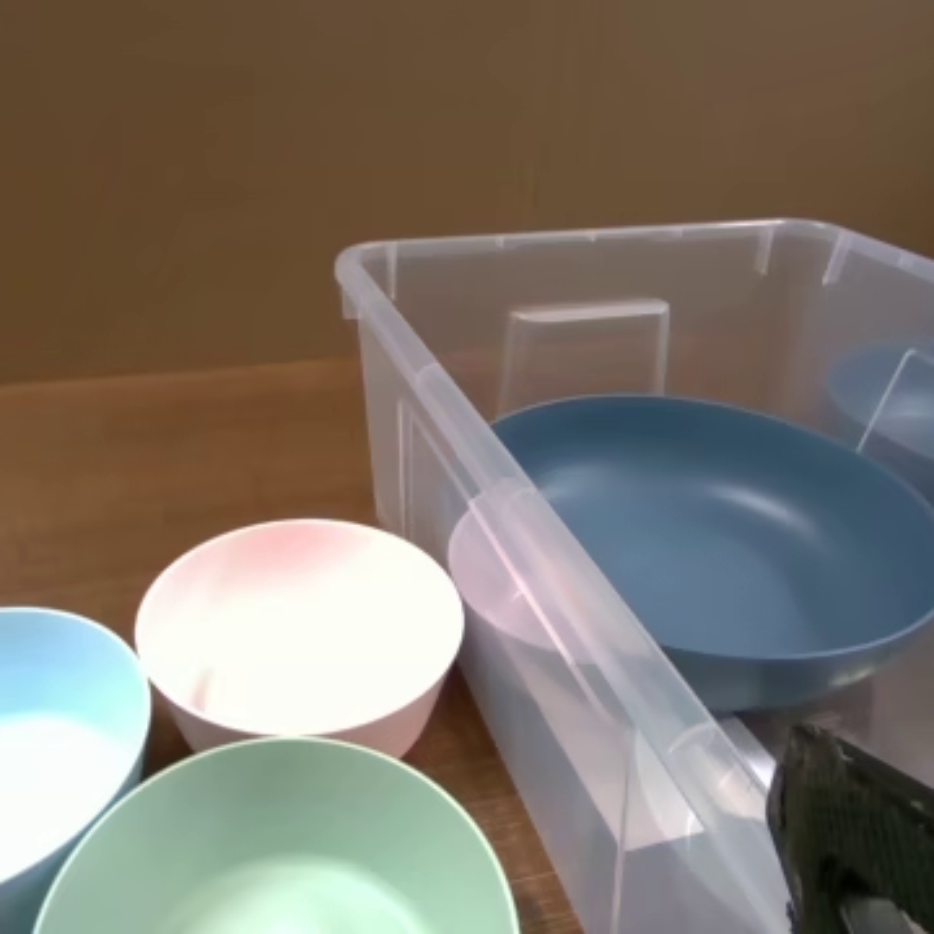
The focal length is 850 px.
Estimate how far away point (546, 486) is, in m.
0.416
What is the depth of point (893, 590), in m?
0.322
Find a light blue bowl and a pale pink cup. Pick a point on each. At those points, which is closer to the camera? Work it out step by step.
Light blue bowl: pixel (16, 673), depth ≈ 31.3 cm
Pale pink cup: pixel (299, 626), depth ≈ 35.8 cm
Depths: 31.3 < 35.8
Closer: light blue bowl
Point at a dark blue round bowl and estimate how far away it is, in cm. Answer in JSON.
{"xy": [771, 553], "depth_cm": 37.3}
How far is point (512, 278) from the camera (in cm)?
42.6
